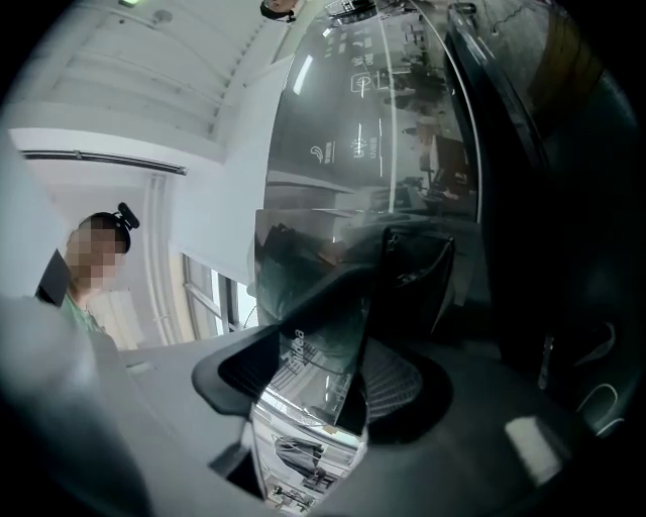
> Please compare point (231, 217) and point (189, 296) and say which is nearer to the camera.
Point (231, 217).
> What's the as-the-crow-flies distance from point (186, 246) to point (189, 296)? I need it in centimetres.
Roughly 150 cm.
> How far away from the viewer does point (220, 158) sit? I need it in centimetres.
Roughly 125 cm.
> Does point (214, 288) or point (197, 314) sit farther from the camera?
Point (197, 314).
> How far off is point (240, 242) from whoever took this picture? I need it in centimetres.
Roughly 125 cm.
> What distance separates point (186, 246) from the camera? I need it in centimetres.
Roughly 187 cm.
